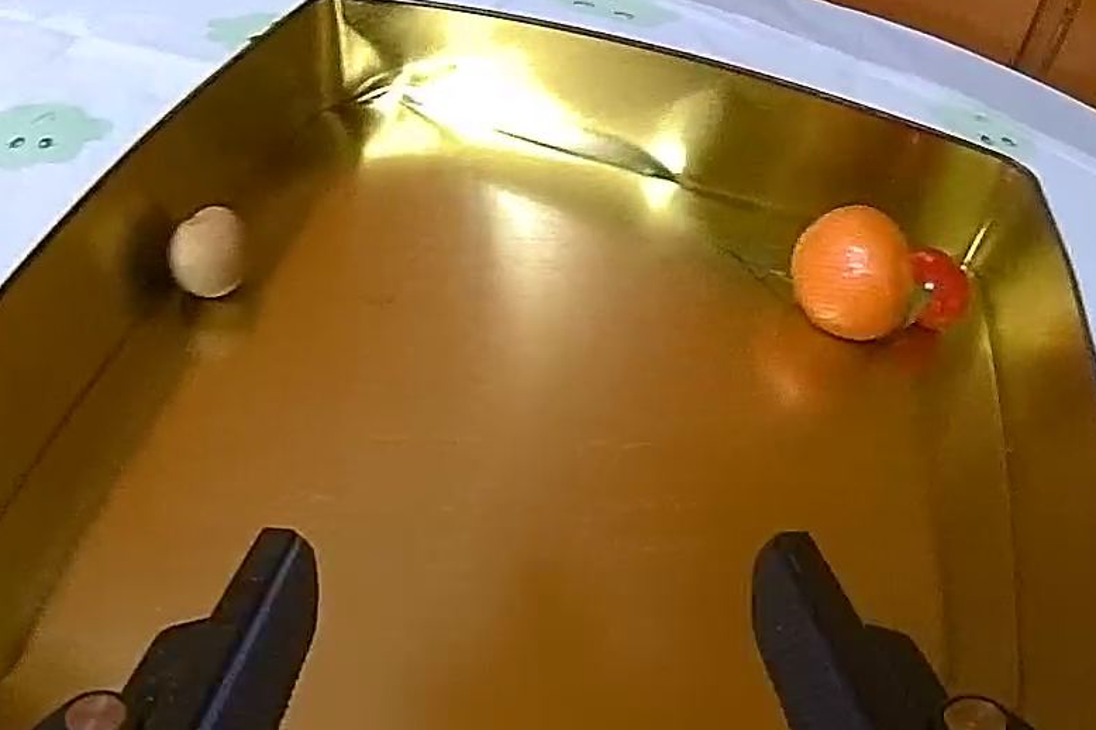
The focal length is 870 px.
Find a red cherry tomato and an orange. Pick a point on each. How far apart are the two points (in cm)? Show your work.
Red cherry tomato: at (941, 282), depth ≈ 26.9 cm
Orange: at (847, 264), depth ≈ 24.7 cm
Gap in the image plane ≈ 4.4 cm
Depth gap = 26.9 - 24.7 = 2.2 cm
Total distance = sqrt(gap in the image plane^2 + depth gap^2) = sqrt(4.4^2 + 2.2^2) = 4.9 cm
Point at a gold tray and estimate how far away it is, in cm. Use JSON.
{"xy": [510, 358], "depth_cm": 25.5}
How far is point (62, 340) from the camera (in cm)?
21.1
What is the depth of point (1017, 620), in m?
0.204
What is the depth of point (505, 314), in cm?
26.7
